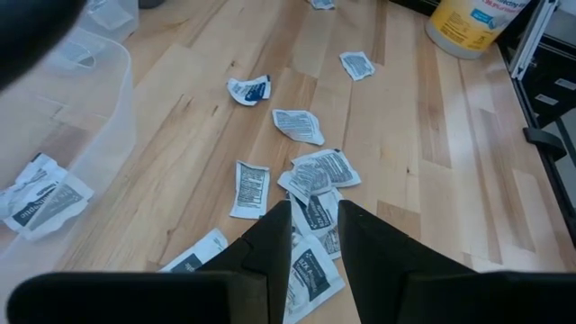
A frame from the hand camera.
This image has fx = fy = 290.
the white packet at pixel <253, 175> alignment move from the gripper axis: left: 4.3 cm; down: 4.2 cm
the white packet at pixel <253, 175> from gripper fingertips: 15.4 cm
